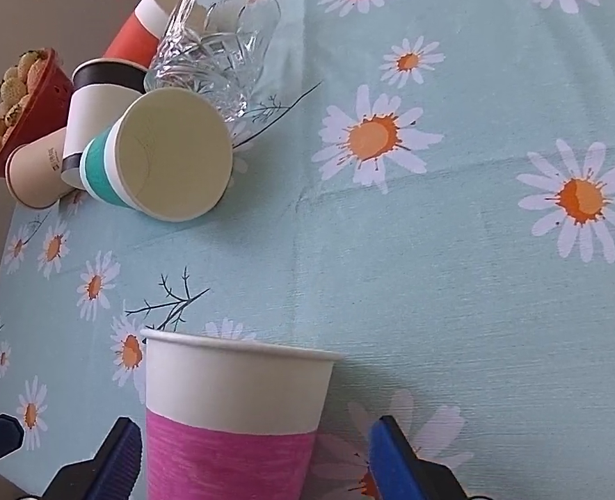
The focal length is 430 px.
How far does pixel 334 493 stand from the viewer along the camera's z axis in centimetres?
15.3

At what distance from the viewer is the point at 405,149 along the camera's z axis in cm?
19.7

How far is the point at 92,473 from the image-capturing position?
0.077 metres

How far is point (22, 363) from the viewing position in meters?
0.321

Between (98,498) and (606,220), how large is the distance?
18.8 centimetres

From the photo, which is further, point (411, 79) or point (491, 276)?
point (411, 79)

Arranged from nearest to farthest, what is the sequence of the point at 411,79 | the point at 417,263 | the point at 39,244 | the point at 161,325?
the point at 417,263, the point at 411,79, the point at 161,325, the point at 39,244

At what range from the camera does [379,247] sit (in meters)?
0.186

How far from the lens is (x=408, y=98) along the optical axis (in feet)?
0.677

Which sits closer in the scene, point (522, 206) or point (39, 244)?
point (522, 206)

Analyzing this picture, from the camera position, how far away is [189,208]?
9.17 inches

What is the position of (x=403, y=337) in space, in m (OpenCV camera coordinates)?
(0.039, 0.034, 0.165)

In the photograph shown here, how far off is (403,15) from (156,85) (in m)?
0.154

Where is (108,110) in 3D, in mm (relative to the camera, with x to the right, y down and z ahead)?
(-140, -108, 279)

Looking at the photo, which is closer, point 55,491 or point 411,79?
point 55,491

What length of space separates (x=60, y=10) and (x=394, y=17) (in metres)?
0.996

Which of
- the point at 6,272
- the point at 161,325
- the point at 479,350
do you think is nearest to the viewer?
the point at 479,350

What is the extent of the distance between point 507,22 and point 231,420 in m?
0.234

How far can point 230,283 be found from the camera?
222 millimetres

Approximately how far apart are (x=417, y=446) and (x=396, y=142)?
0.136 m

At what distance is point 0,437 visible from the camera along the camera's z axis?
0.494ft

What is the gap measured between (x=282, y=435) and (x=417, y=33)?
0.720 feet

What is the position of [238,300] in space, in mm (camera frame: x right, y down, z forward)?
(-35, 26, 215)
